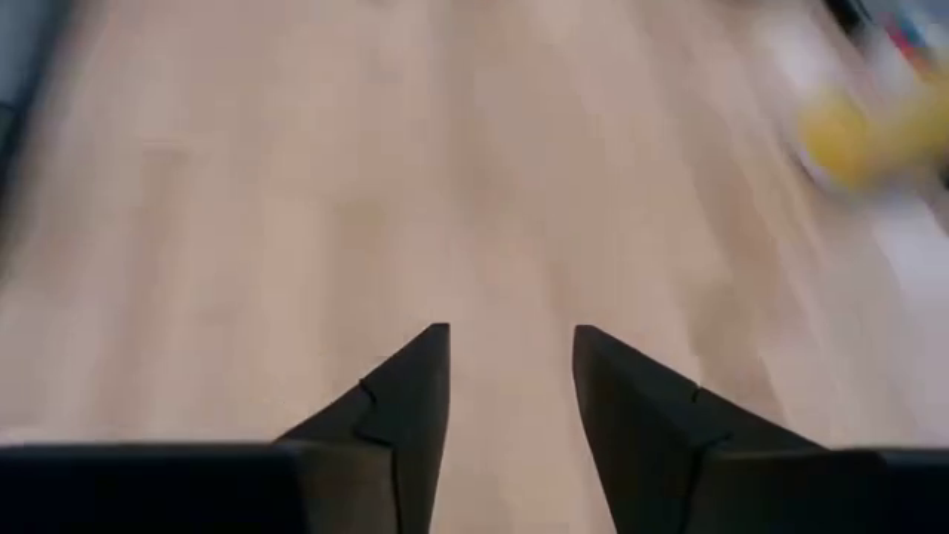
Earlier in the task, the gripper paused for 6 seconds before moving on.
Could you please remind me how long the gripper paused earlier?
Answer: 6 seconds
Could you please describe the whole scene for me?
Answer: The view looks past two dark gripper fingers towards a pale, wood-look surface that is mostly empty. Some blurry items, including something yellow, sit at the upper right, and a dark-edged shape shows at the upper left. The picture is too blurred to say exactly what those items are.
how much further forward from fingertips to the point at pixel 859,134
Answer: Approximately 28cm.
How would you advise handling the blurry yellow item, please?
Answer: Get a clearer view first, then grip gently.
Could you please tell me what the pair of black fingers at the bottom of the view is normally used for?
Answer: They are normally used for gripping and holding objects.
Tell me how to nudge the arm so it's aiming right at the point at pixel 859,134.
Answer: Right 28cm, up 2cm.
